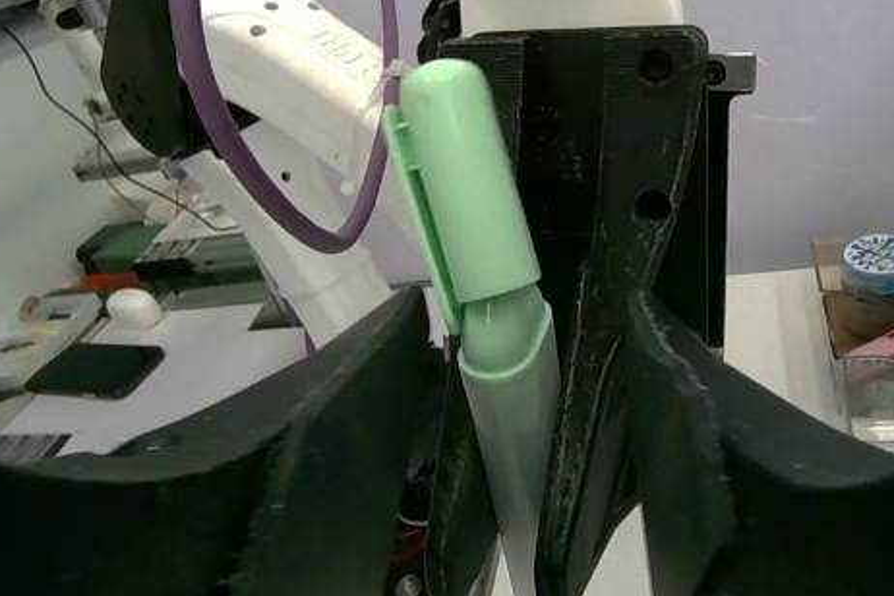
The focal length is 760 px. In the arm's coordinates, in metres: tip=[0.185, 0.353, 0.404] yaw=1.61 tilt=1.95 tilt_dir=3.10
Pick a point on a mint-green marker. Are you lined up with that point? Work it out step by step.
Mint-green marker: at (444, 134)
Going straight down, the gripper lands at: (525, 306)
Error right in the picture ≈ -0.005 m
Error up in the picture ≈ -0.013 m, after correcting for the viewing angle (in raw pixels, the point is above the landing spot)
Picture right, in the arm's axes = (cos(yaw), sin(yaw)) = (cos(1.61), sin(1.61)) = (-0.039, 0.999)
Picture up, in the arm's axes = (-sin(yaw), cos(yaw)) = (-0.999, -0.039)
Move = error right × picture right + error up × picture up = -0.005 × (-0.039, 0.999) + (-0.013) × (-0.999, -0.039) = (0.013, -0.004) m
New position = tip + move = (0.185, 0.353) + (0.013, -0.004) = (0.198, 0.349) m
Length of the move = √(0.013² + (-0.004)²) = 0.014 m
Lined up (within 0.02 m)? 0.014 < 0.02, so yes
